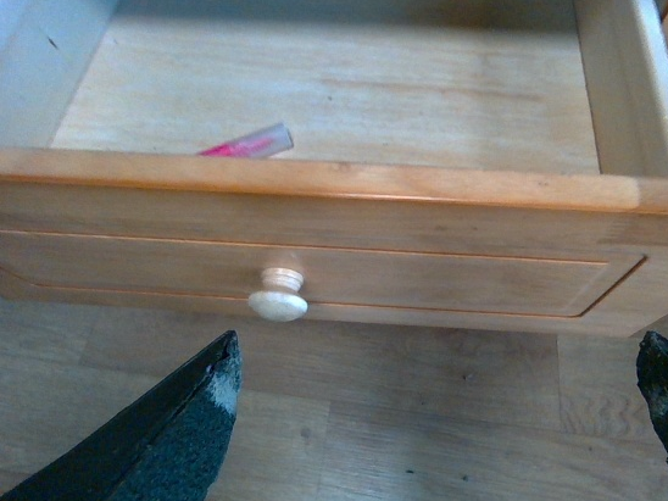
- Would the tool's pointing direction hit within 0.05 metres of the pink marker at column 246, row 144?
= No
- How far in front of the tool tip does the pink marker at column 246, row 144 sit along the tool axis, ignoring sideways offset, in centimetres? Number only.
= 19.4
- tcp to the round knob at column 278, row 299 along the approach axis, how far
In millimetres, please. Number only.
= 83
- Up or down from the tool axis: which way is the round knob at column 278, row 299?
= down
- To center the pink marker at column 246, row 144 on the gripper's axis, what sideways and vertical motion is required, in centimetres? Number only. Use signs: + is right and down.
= [-9.2, 2.5]
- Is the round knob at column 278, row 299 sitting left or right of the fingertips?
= left
